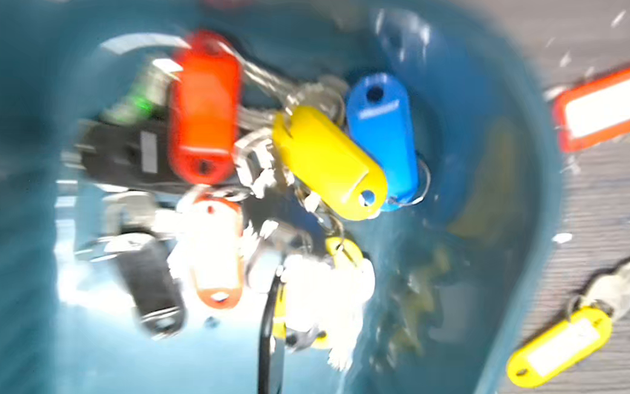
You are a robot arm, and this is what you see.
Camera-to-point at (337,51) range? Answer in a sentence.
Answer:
I'd estimate 0.148 meters.
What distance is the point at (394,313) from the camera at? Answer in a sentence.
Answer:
The point at (394,313) sits about 0.174 meters away.
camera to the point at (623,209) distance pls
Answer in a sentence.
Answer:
I'd estimate 0.185 meters.
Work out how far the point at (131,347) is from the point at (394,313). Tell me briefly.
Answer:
Best guess: 0.119 meters.
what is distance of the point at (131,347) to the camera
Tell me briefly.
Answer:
0.177 meters, roughly.
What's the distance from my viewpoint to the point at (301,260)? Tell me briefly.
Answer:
0.167 meters, roughly.
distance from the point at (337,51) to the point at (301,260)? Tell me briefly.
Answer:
Looks like 0.077 meters.
